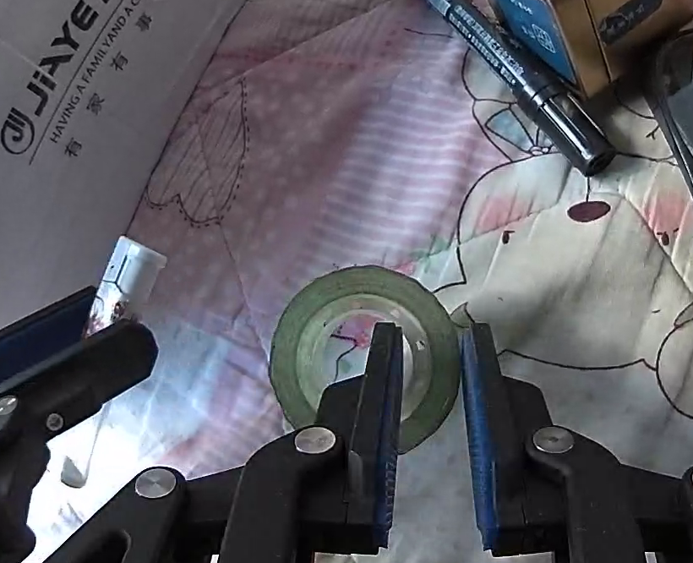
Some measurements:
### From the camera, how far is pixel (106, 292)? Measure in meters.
roughly 0.145 m

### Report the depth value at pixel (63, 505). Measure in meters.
roughly 0.212 m

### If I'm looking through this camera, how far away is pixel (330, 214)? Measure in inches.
roughly 7.1 in

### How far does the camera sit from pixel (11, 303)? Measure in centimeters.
roughly 18.9 cm

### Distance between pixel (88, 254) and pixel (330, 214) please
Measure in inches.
roughly 4.7 in

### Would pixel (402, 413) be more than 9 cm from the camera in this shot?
yes

